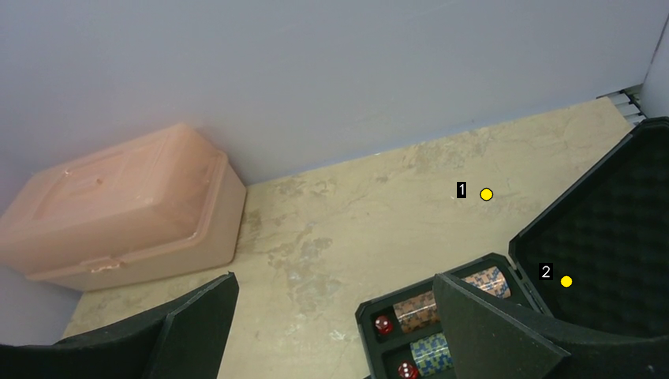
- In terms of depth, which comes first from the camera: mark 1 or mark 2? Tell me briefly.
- For mark 1 versus mark 2, closer to the camera is mark 2.
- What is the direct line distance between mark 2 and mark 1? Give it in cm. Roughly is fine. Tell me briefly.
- Mark 1 lies at a distance from mark 2 of about 20 cm.
